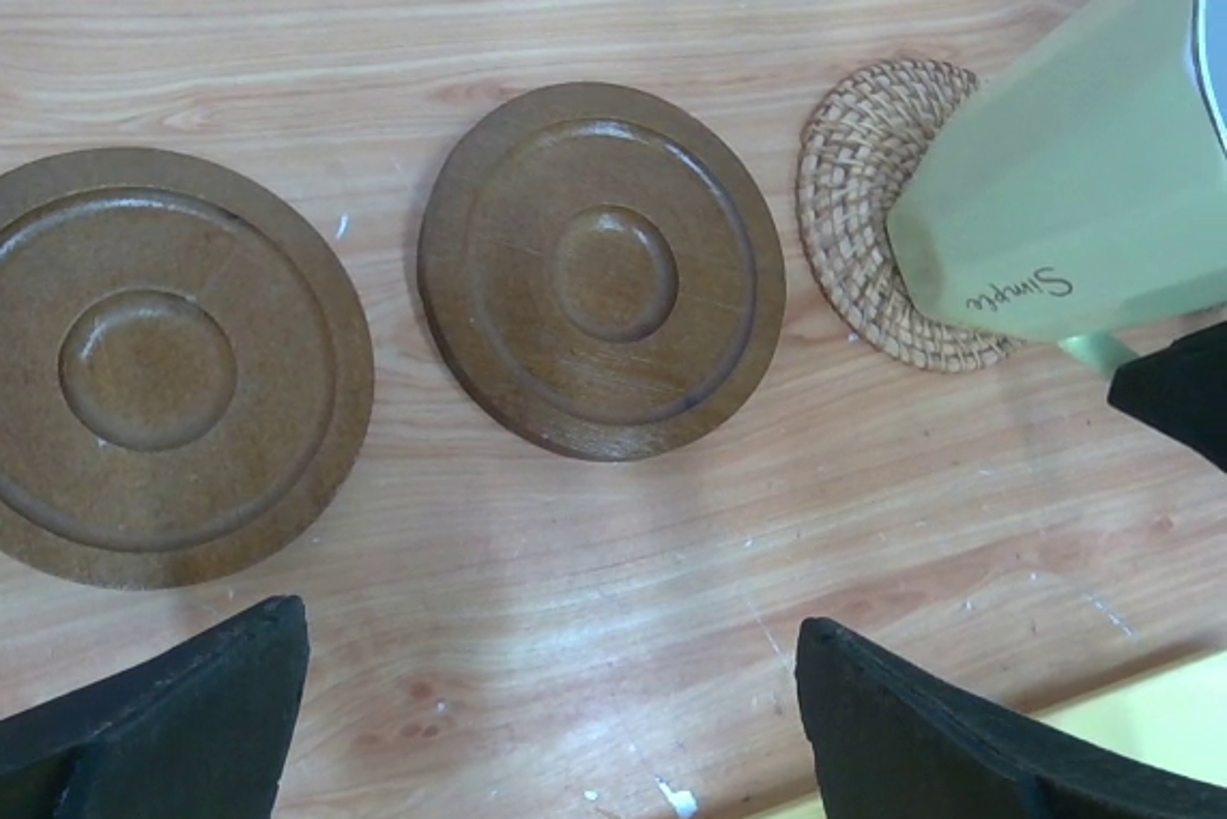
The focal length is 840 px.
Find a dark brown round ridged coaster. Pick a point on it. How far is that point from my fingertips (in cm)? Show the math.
Where the fingertips would meet: pixel (548, 628), depth ≈ 14.9 cm
Dark brown round ridged coaster: pixel (132, 360), depth ≈ 20.8 cm
Forward = object depth - fingertip depth = 20.8 - 14.9 = 5.9 cm
Right of the fingertips ≈ -10.4 cm
Down from the fingertips ≈ -5.9 cm
Total distance = sqrt(forward^2 + right^2 + down^2) = sqrt(5.9^2 + (-10.4)^2 + (-5.9)^2) = 13.3 cm
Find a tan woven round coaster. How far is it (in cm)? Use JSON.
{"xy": [875, 123], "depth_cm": 27.4}
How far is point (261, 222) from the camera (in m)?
0.213
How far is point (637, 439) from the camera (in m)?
0.239
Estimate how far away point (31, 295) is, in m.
0.200
